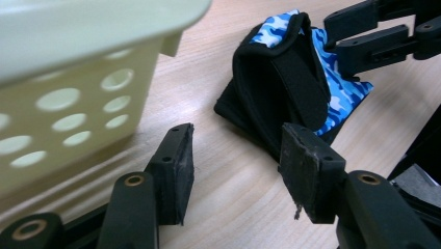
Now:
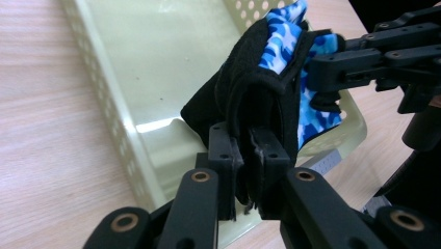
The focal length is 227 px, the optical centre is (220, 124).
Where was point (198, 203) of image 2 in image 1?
on the gripper
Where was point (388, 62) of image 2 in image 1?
moved
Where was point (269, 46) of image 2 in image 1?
moved
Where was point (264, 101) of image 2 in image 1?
moved
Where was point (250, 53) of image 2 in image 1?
moved
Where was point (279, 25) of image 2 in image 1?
moved
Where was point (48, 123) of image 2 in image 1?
out of view
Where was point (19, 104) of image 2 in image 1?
out of view
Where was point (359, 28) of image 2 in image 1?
out of view
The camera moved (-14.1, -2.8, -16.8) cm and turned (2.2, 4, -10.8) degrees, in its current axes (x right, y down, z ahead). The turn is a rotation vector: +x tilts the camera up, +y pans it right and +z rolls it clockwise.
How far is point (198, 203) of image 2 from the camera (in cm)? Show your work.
Match in image 1: it moves with the camera, so can't triangulate
Estimated depth ≈ 5.7 cm
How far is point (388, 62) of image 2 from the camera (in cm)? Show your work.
Match in image 1: it moved, so can't triangulate
Estimated depth ≈ 13.5 cm
